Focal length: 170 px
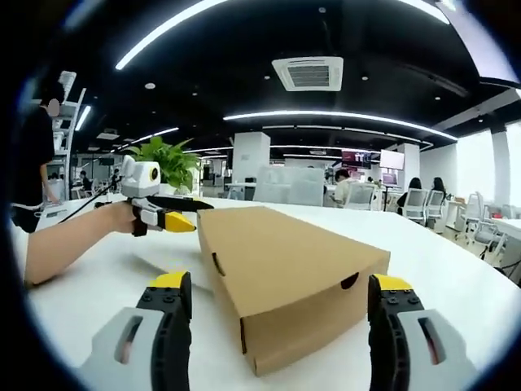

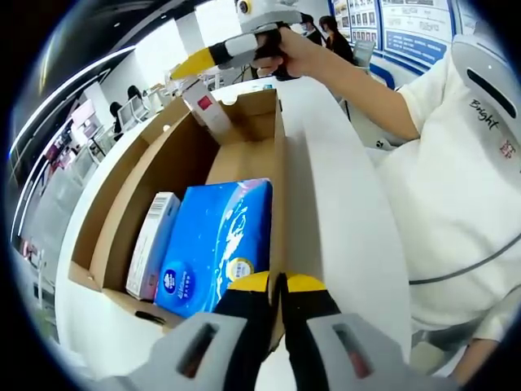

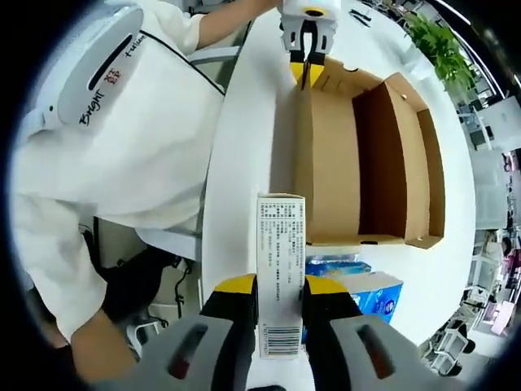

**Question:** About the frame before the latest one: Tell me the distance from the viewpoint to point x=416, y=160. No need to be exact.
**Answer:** 0.2 meters from the camera.

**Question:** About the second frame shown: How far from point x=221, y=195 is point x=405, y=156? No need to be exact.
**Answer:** Looks like 0.3 meters.

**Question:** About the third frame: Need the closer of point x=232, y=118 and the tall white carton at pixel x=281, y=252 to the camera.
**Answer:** The closer one is the tall white carton at pixel x=281, y=252.

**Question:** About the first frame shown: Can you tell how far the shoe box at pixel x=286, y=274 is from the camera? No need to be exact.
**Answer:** Close to 0.1 meters.

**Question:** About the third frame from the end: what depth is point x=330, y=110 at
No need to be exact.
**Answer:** Roughly 3.6 meters from the viewpoint.

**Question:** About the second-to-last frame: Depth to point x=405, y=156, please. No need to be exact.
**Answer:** Maybe 0.2 meters.

